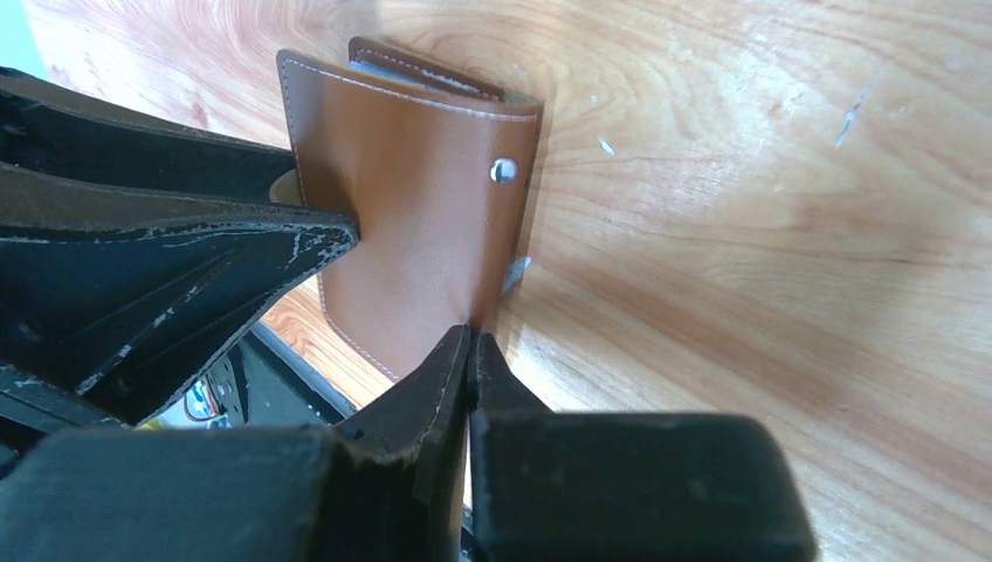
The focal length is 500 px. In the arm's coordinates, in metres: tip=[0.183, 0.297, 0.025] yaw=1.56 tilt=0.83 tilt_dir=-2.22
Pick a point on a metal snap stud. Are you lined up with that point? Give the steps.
Metal snap stud: at (504, 166)
Spot straight below the gripper: (500, 322)
Offset right in the picture: about 0.013 m
Offset up in the picture: about 0.052 m
Picture right, in the arm's axes = (cos(yaw), sin(yaw)) = (cos(1.56), sin(1.56)) = (0.011, 1.000)
Picture up, in the arm's axes = (-sin(yaw), cos(yaw)) = (-1.000, 0.011)
Move = offset right * picture right + offset up * picture up = 0.013 * (0.011, 1.000) + 0.052 * (-1.000, 0.011) = (-0.052, 0.014) m
Goal = tip + move = (0.183, 0.297) + (-0.052, 0.014) = (0.131, 0.311) m
Distance to move = sqrt((-0.052)^2 + 0.014^2) = 0.054 m
Lined up (within 0.02 m)? 0.054 >= 0.02, so no
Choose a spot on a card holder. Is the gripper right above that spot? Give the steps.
Card holder: at (414, 137)
Spot straight below the gripper: (500, 322)
Offset right in the picture: about -0.013 m
Offset up in the picture: about 0.058 m
Picture right, in the arm's axes = (cos(yaw), sin(yaw)) = (cos(1.56), sin(1.56)) = (0.011, 1.000)
Picture up, in the arm's axes = (-sin(yaw), cos(yaw)) = (-1.000, 0.011)
Move = offset right * picture right + offset up * picture up = -0.013 * (0.011, 1.000) + 0.058 * (-1.000, 0.011) = (-0.058, -0.012) m
Goal = tip + move = (0.183, 0.297) + (-0.058, -0.012) = (0.125, 0.285) m
Distance to move = sqrt((-0.058)^2 + (-0.012)^2) = 0.059 m
Lined up (within 0.02 m)? 0.059 >= 0.02, so no
